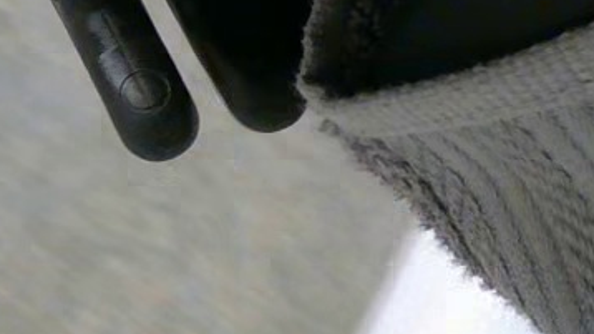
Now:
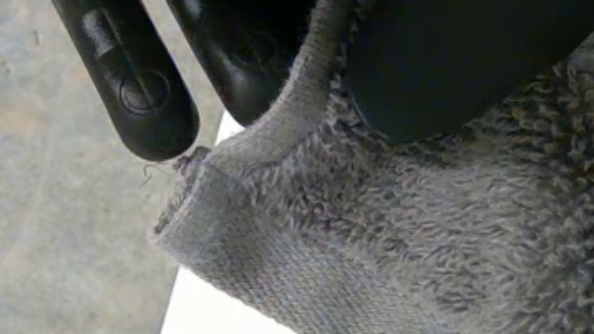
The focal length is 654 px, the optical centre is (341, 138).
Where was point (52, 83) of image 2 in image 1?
[211, 326]
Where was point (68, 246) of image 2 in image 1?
out of view
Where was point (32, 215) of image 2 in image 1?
out of view
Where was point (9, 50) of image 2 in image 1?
[184, 295]
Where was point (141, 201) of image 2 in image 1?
out of view
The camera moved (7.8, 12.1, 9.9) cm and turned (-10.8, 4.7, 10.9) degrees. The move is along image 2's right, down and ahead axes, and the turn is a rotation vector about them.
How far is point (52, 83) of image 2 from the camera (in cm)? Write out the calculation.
Same point in image 1: (211, 326)
Lens distortion: small
Corrected for the turn = (211, 326) rotated by (10.8, -4.7, -10.9) degrees = (186, 226)
Shift in y = 226 - 83 = 143 px
Pixels from centre = 226 - 138 = 88 px
Depth = (focal length · move down - pixels from centre · move ahead) / shift = (654 · 12.1 - 88 · 9.9) / 143 = (7913.4 - 871.2) / 143 = 7042.2 / 143 = 49.2 cm
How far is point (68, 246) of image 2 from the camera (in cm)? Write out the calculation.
Same point in image 1: out of view, so can't triangulate
Depth ≈ 50.4 cm
